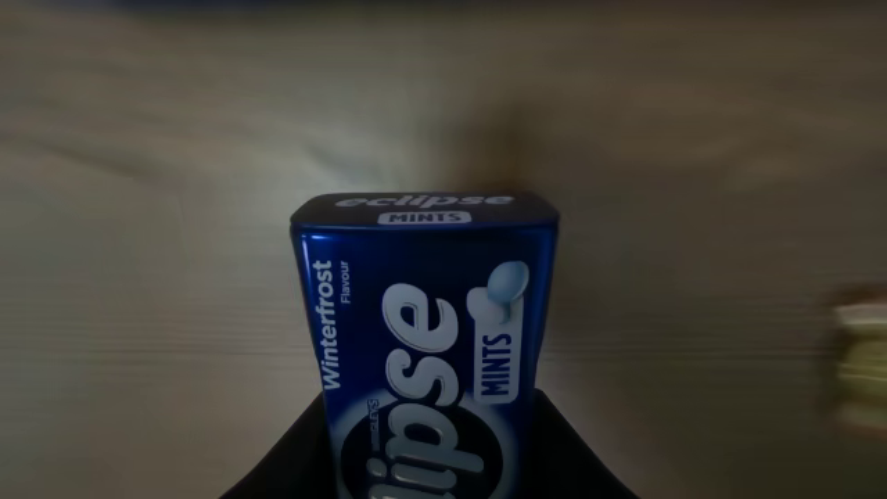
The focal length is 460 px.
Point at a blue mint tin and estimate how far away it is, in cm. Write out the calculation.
Position in the image: (426, 345)
Edge pixels: (313, 345), (539, 345)
Size in pixels = 539 - 313 = 226 px
True size ≈ 3.3 cm
Depth = focal length * true size / size in pixels = 460 * 3.3 / 226 = 6.7 cm
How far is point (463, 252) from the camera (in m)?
0.062
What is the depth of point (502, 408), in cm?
6.9
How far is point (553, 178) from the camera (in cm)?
18.7
